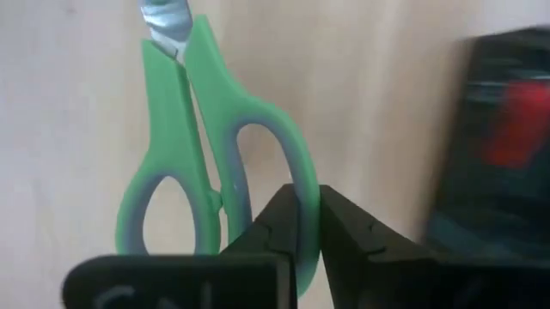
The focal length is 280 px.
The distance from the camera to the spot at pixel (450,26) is 16.4 cm.
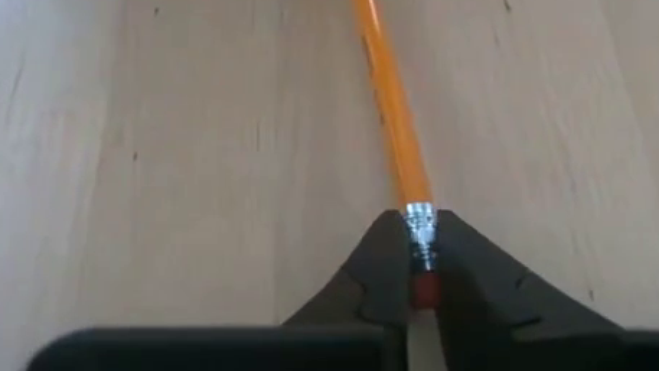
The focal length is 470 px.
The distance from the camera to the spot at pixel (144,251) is 10.9 cm.
